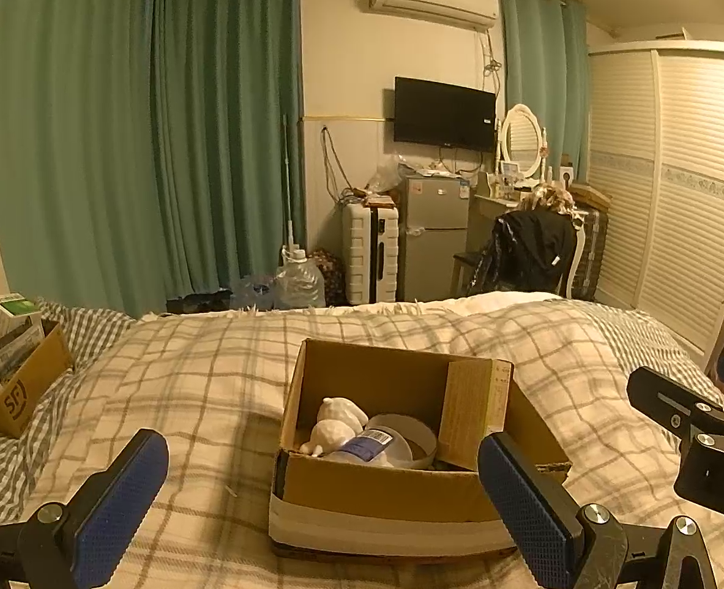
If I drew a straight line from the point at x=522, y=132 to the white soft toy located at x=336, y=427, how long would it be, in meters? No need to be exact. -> 2.67
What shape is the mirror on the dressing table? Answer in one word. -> Oval
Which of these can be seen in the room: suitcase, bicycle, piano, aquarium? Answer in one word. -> Suitcase
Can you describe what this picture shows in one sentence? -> An open cardboard box holding a few items sits on a bed with a plaid cover, with gripper fingers in the foreground and a bedroom with green curtains, a small fridge and a wall-mounted TV behind it.
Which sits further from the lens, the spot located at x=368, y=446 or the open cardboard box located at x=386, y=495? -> spot located at x=368, y=446
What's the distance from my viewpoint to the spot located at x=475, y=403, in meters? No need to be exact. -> 0.33
